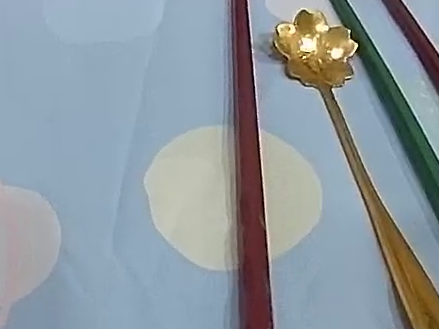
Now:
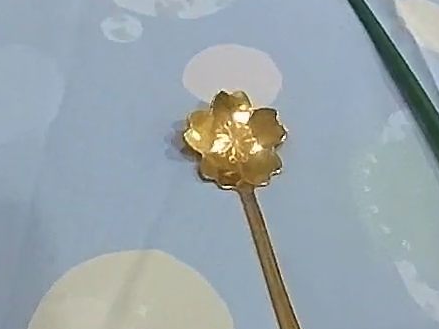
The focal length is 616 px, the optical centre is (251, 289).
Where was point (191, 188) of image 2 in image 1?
[280, 83]
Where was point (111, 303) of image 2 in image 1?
[217, 163]
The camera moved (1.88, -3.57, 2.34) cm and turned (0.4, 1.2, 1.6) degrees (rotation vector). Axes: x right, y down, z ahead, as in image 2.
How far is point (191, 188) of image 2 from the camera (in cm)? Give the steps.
In image 1: (280, 83)
Lens distortion: too large to triangulate
Estimated depth ≈ 15.8 cm
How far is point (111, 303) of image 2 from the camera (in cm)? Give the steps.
In image 1: (217, 163)
Lens distortion: small
Corrected for the turn = (217, 163) rotated by (-0.4, -1.2, -1.6) degrees = (201, 168)
Disparity in y = 168 - 303 = -135 px
Pixels from centre = 168 - 289 = -121 px
Depth = (focal length · move down - pixels from centre · move ahead) / disparity = (616 · (-3.57) - (-121) · 2.34) / (-135) = (-2199.12 - (-283.14)) / (-135) = -1915.98 / (-135) = 14.2 cm
